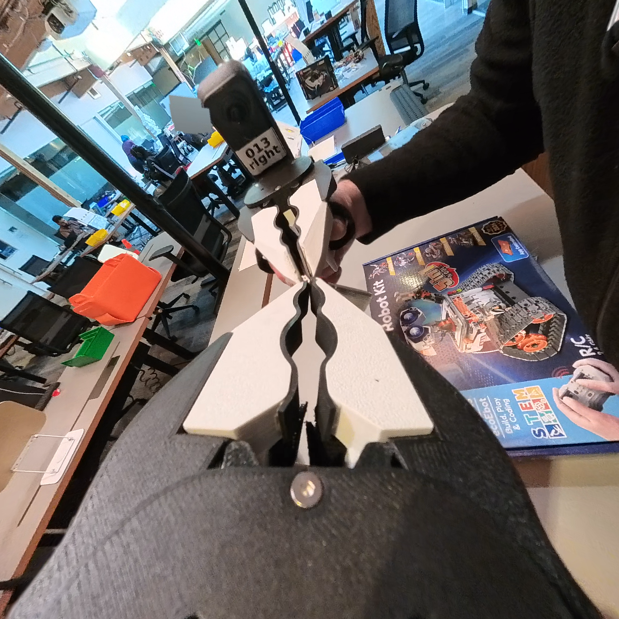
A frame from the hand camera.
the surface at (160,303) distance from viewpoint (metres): 2.6
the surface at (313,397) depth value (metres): 0.4
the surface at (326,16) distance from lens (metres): 3.0
